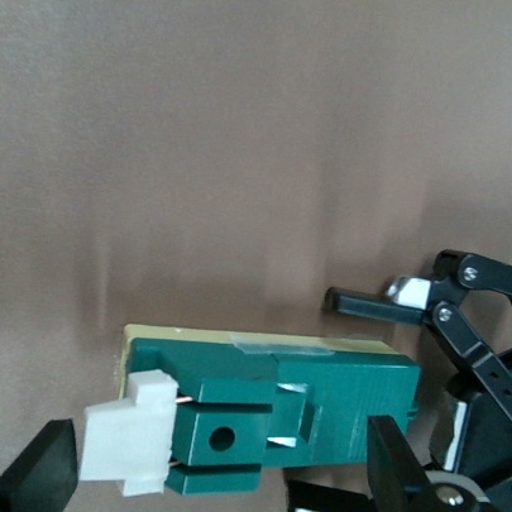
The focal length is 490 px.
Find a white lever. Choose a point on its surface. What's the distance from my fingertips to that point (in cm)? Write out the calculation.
Where the fingertips would meet: pixel (223, 425), depth ≈ 16.4 cm
White lever: pixel (133, 448), depth ≈ 14.9 cm
Ahead = object depth - fingertip depth = 14.9 - 16.4 = -1.5 cm
Right of the fingertips ≈ -2.7 cm
Down from the fingertips ≈ 0.2 cm
Straight-line distance = √(ahead² + right² + down²) = √((-1.5)² + (-2.7)² + 0.2²) = 3.1 cm
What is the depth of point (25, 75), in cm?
16.4
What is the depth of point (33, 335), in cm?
17.8
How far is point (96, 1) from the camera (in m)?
0.167
